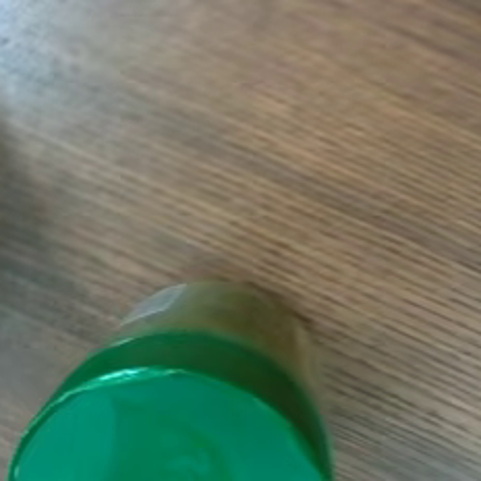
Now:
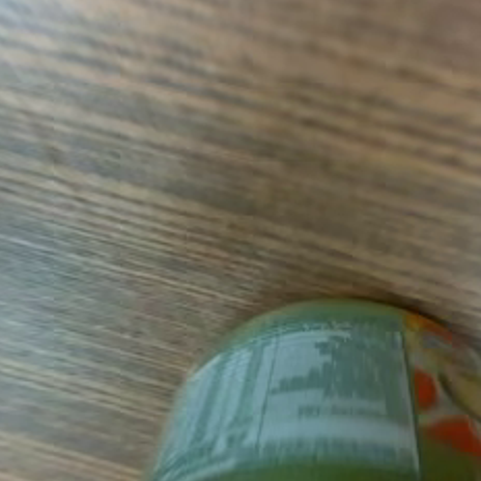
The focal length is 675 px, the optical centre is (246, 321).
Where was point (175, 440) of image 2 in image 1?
out of view
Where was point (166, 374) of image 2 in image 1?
out of view
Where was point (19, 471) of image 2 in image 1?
out of view
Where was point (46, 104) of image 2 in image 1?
hidden
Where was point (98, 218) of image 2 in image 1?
hidden
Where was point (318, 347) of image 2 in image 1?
out of view
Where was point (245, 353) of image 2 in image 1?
out of view
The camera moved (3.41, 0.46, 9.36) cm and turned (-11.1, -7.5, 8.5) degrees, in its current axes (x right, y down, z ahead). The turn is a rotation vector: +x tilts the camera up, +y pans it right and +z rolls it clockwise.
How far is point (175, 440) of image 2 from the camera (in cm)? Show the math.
Match in image 1: out of view, so can't triangulate
Depth by eye ~ 10.4 cm
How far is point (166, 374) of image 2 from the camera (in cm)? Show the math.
Match in image 1: out of view, so can't triangulate
Depth by eye ~ 13.9 cm
